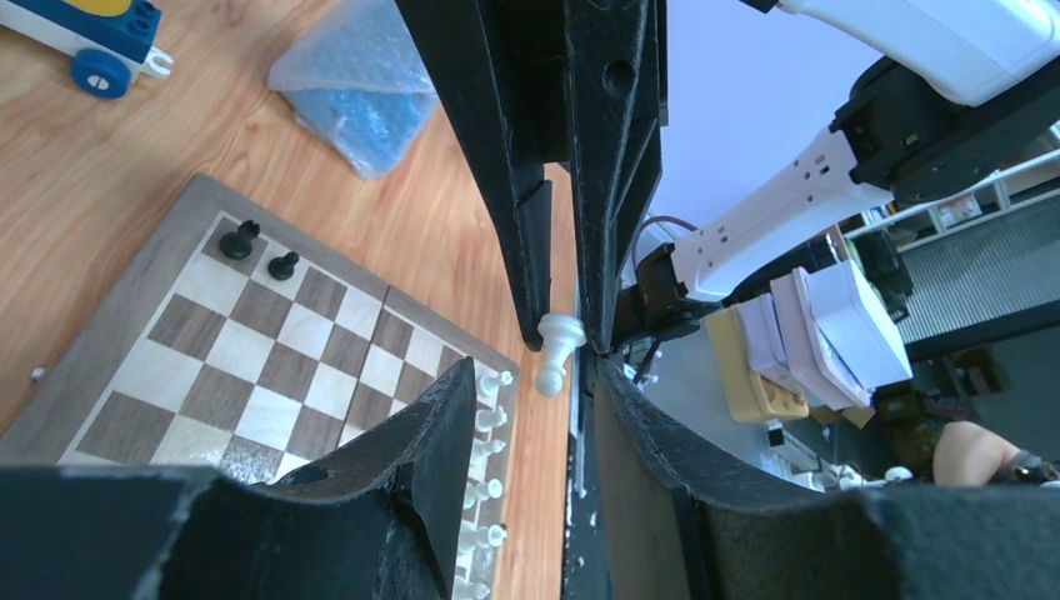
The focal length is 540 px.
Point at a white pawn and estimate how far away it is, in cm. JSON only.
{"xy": [561, 328], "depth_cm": 16.5}
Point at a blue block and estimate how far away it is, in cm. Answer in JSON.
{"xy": [123, 31], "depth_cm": 31.3}
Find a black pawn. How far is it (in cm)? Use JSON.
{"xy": [236, 246], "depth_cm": 32.6}
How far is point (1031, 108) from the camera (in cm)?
31.0
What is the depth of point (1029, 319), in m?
3.83
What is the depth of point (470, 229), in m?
0.55
